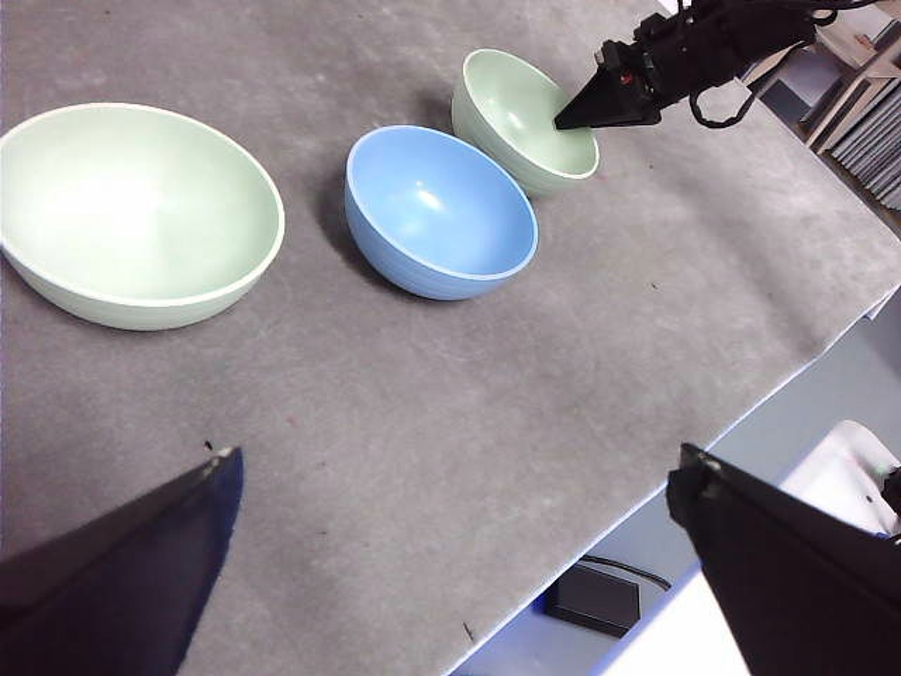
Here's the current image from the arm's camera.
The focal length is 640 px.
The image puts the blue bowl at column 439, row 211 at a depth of 0.483 m.
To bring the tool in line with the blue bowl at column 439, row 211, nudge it left.
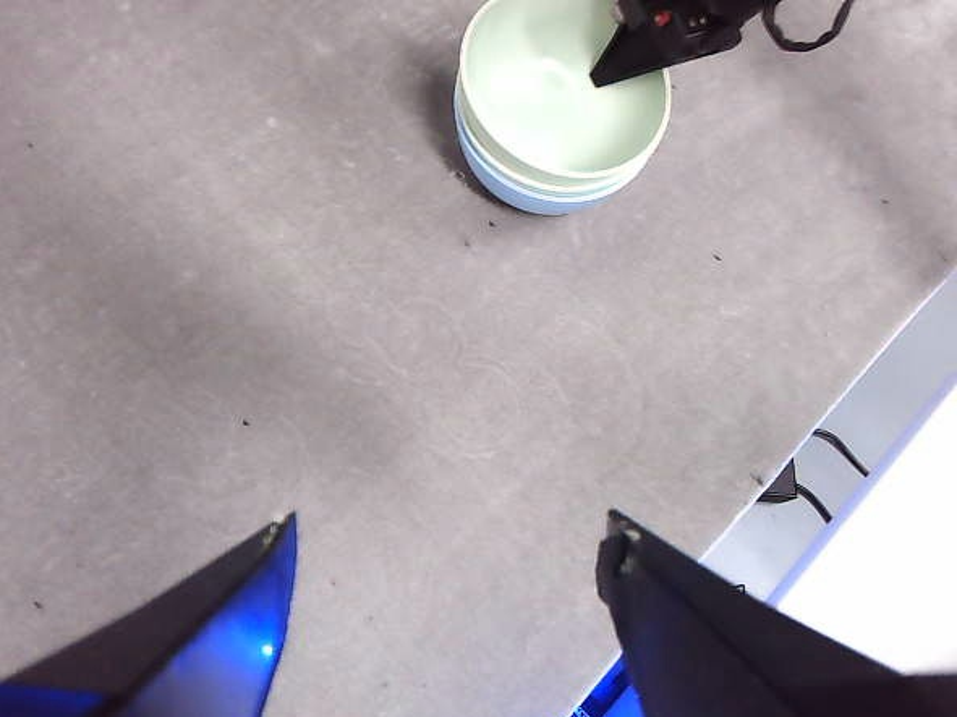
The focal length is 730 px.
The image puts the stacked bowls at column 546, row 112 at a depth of 0.513 m.
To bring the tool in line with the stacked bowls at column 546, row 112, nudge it right.
